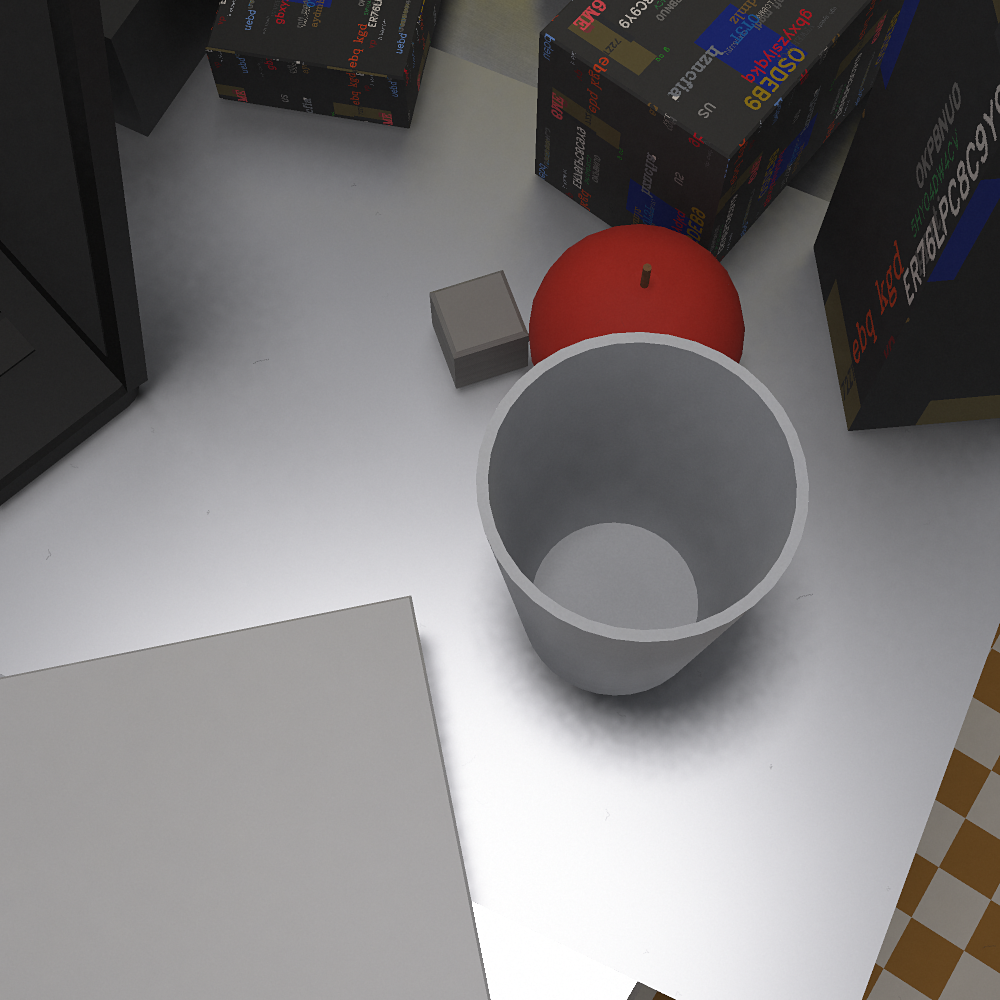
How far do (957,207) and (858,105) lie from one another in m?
0.182

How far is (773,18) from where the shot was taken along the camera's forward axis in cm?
46.3

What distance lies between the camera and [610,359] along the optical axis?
400 mm

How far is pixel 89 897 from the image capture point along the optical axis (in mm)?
407

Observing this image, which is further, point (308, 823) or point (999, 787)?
point (999, 787)

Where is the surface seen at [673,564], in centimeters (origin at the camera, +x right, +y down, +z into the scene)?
(5.4, 2.0, 48.0)

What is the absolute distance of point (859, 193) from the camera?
18.19 inches

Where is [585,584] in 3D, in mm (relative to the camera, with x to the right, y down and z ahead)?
(27, 26, 478)

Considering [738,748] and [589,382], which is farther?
[738,748]

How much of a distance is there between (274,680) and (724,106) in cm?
21.2

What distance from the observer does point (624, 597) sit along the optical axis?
476 mm

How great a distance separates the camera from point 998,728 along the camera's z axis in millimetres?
1208

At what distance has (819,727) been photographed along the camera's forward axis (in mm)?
466

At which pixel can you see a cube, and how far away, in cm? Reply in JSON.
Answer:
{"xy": [479, 329], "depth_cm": 48.6}

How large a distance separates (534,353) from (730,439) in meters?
0.083

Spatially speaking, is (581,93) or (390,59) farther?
(390,59)

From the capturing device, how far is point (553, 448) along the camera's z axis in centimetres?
42.9

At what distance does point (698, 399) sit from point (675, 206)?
0.102 meters
